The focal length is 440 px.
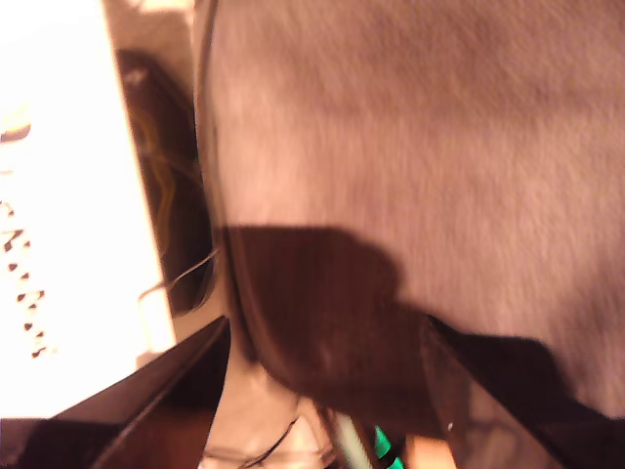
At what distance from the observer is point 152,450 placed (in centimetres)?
8.5

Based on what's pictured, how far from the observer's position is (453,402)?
109 millimetres

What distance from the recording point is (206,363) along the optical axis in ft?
0.355

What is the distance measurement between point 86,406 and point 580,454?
0.083 metres

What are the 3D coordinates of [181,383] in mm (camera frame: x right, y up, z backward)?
(-29, -31, -95)

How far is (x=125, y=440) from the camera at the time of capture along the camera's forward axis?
0.247 feet

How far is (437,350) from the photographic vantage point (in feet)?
0.384

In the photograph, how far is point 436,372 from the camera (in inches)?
4.69

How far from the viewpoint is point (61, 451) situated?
59 millimetres

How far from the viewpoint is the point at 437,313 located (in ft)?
0.437

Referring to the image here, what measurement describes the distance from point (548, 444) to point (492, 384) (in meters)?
0.019

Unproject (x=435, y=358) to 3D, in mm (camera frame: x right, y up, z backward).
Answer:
(31, -33, -120)

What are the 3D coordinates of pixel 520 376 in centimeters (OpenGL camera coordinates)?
(4.2, -2.9, -9.4)

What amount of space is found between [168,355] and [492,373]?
0.072 metres

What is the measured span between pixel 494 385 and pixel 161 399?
6.6 cm

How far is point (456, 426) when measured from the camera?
10.7 centimetres
